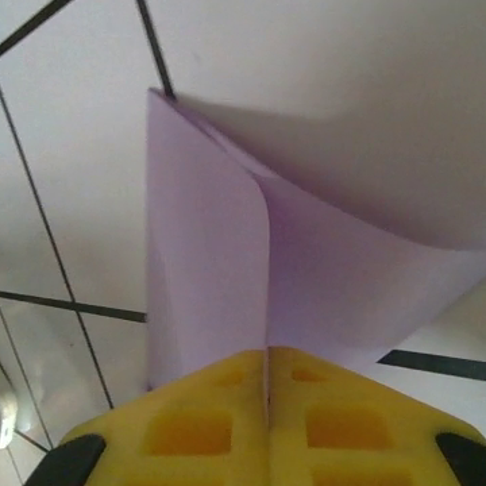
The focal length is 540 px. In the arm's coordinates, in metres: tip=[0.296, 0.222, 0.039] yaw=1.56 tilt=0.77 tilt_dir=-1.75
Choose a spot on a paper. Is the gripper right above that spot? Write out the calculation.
Paper: at (257, 263)
Going straight down, the gripper lands at: (339, 323)
Error right in the image ≈ -0.023 m
Error up in the image ≈ 0.006 m
Image right, in the arm's axes = (cos(yaw), sin(yaw)) = (cos(1.56), sin(1.56)) = (0.011, 1.000)
Image up, in the arm's axes = (-sin(yaw), cos(yaw)) = (-1.000, 0.011)
Move = error right × image right + error up × image up = -0.023 × (0.011, 1.000) + 0.006 × (-1.000, 0.011) = (-0.006, -0.023) m
New position = tip + move = (0.296, 0.222) + (-0.006, -0.023) = (0.290, 0.199) m
Length of the move = √((-0.006)² + (-0.023)²) = 0.024 m
Lined up (within 0.02 m)? 0.024 ≥ 0.02, so no
